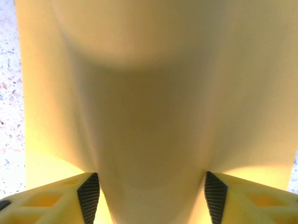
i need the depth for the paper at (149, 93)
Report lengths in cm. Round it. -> Around 9cm.
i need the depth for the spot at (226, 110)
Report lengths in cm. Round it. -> Around 9cm.
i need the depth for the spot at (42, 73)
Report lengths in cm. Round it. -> Around 9cm.
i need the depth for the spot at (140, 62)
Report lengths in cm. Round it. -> Around 8cm.
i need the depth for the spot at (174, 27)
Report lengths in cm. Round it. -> Around 8cm.
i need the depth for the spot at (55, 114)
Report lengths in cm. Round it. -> Around 10cm.
